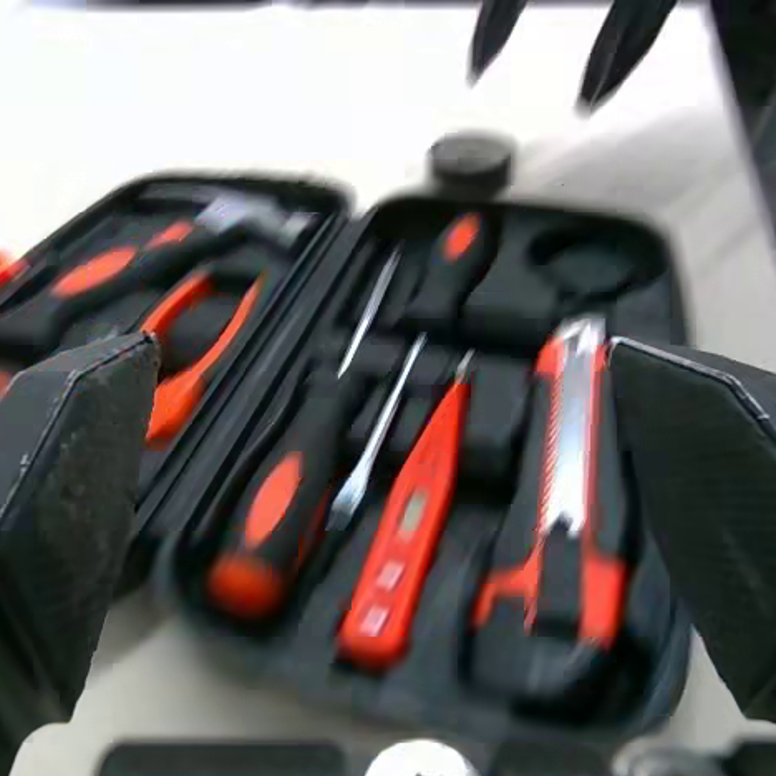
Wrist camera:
- Estimate the distance between the camera and the screwdriver at (375, 630). Answer in inches. Just the number.
= 6.4
- Check whether the width of the screwdriver at (375, 630) is under 1.4 inches. Yes or no?
= Yes.
